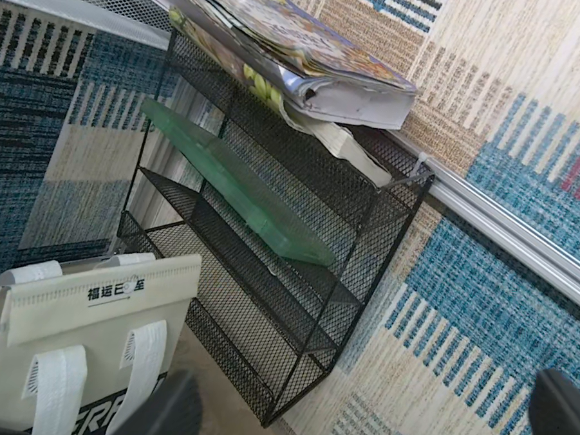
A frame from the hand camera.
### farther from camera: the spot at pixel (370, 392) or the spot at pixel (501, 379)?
The spot at pixel (370, 392)

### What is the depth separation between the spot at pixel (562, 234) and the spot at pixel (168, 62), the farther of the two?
121 mm

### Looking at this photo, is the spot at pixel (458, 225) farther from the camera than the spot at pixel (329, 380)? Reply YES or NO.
NO

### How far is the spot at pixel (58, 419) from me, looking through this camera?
289 mm

